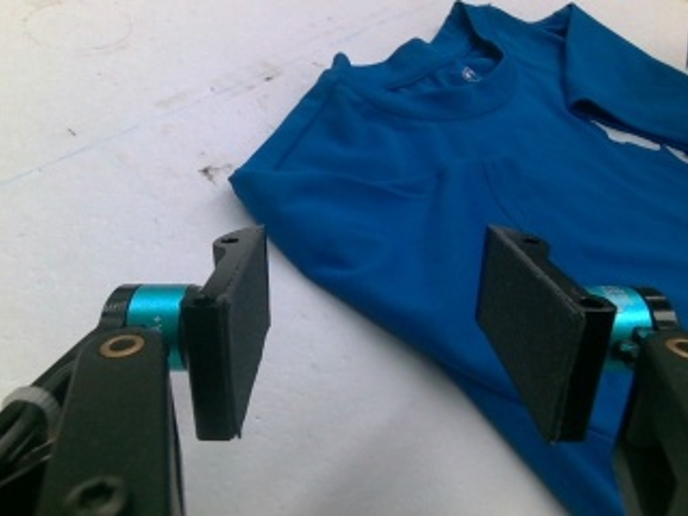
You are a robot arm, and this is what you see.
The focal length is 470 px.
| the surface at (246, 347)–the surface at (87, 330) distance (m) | 0.074 |
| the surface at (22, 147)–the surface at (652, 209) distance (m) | 0.267 |
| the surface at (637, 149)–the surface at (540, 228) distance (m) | 0.105 |
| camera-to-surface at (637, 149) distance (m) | 0.248 |
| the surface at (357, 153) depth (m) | 0.203 |
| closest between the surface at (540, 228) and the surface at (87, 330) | surface at (87, 330) |
